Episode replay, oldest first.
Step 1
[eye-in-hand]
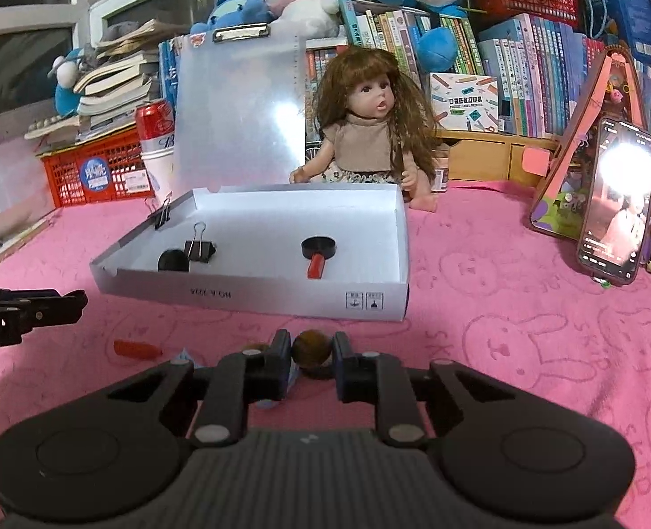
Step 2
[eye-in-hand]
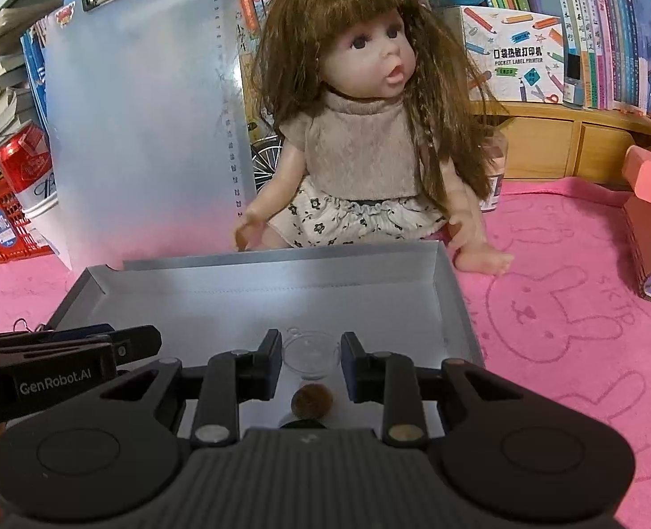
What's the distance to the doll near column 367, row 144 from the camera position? around 22.6cm
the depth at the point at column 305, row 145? around 24.5cm
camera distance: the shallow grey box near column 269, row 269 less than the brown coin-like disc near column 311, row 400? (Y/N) N
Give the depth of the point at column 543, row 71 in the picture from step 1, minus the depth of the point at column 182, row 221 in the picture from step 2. 14.0cm
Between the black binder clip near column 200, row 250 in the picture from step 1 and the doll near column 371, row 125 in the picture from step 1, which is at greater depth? the doll
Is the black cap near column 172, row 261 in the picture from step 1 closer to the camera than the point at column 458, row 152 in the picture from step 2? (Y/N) N
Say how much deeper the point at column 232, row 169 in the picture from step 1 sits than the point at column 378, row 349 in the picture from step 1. around 27.4cm
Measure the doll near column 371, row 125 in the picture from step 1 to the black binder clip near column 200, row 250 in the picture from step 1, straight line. around 28.3cm
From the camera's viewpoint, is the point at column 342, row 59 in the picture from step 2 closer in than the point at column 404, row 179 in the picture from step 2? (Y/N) Y
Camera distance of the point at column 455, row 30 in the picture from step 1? around 44.3cm
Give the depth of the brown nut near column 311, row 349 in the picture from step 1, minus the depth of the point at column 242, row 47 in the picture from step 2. -10.8cm
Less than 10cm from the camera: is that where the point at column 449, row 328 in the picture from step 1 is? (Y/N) N
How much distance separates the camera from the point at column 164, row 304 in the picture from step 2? around 24.0cm
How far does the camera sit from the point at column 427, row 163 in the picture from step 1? around 43.9cm
